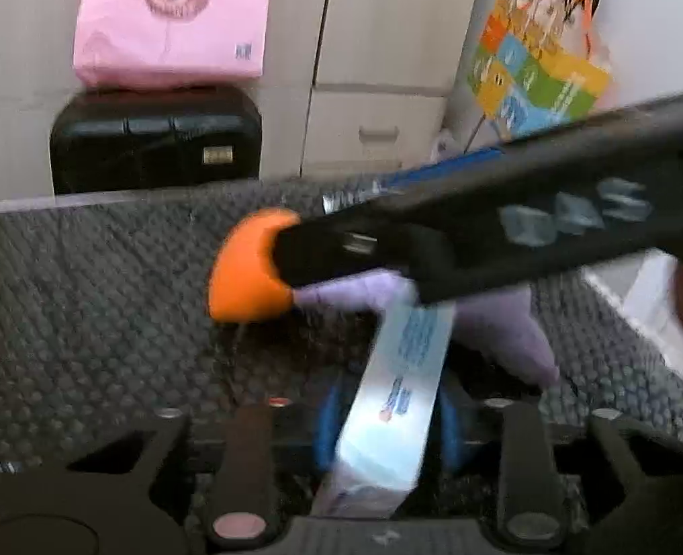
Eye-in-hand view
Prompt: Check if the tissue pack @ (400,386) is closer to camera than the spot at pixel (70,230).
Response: yes

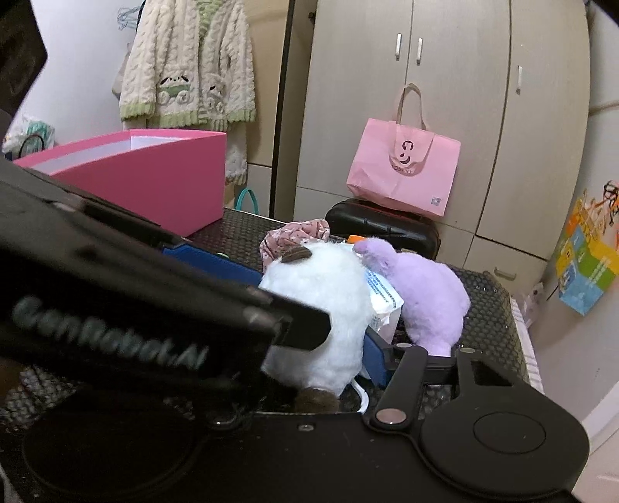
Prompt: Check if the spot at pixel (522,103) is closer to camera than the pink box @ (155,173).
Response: no

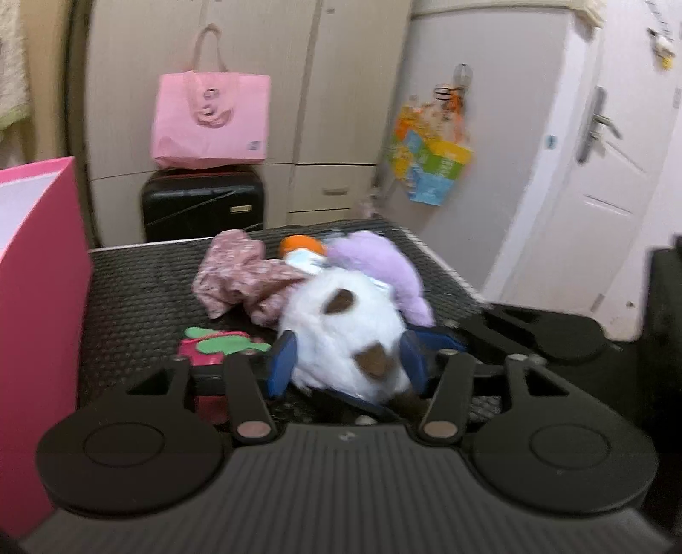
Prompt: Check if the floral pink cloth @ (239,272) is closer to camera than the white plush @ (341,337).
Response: no

